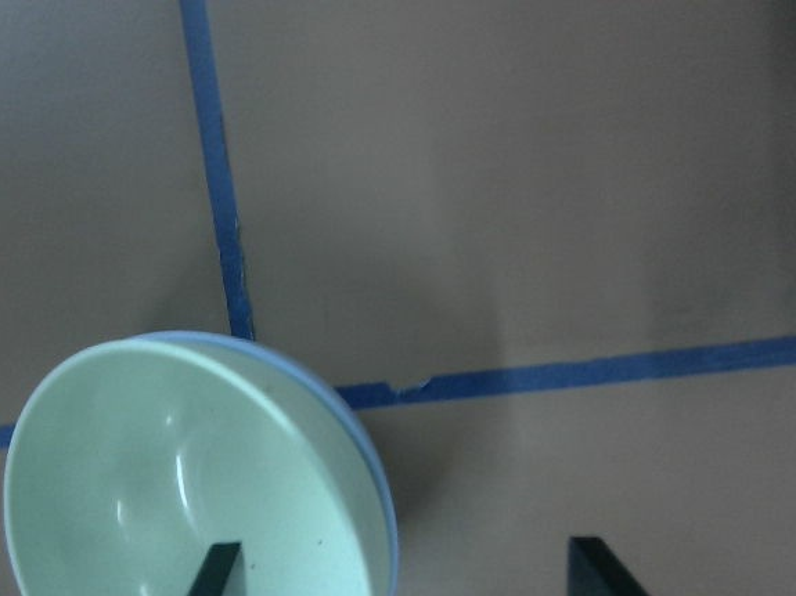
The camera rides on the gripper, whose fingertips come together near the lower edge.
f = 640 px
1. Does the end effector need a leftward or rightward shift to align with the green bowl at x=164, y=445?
left
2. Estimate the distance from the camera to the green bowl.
~25.2 cm
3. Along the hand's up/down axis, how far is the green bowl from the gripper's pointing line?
up by 0.5 cm
